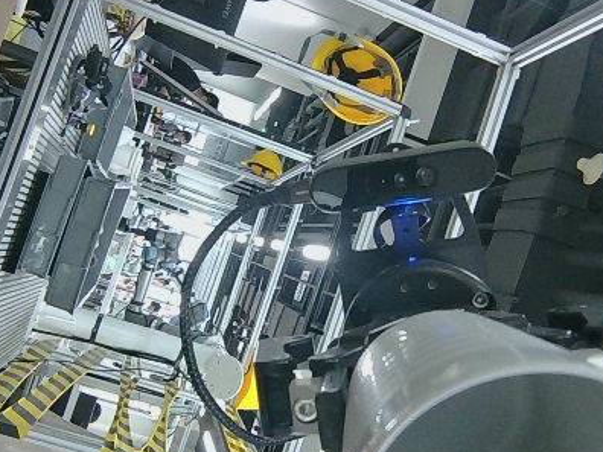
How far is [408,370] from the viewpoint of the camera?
0.168 m

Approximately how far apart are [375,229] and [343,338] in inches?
3.56

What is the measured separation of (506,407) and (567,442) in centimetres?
2.3

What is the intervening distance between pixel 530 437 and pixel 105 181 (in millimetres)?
1812

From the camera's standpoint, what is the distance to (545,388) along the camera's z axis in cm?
21.3

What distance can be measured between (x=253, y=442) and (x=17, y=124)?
1.484 m

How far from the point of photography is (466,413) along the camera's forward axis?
0.228m

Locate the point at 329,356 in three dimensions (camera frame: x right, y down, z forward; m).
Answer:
(0.010, 0.047, 0.250)

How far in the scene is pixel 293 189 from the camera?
37.1cm

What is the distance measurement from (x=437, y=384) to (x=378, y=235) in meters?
0.195

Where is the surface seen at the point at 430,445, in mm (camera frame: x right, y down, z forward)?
(42, 72, 230)

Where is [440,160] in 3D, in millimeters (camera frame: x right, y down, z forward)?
(64, -30, 328)

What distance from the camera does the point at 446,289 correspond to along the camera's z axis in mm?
302

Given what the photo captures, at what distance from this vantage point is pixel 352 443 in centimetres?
17.5

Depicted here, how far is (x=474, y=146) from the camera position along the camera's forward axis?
1.094ft

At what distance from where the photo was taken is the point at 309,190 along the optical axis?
0.341 m

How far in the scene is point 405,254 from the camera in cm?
31.8
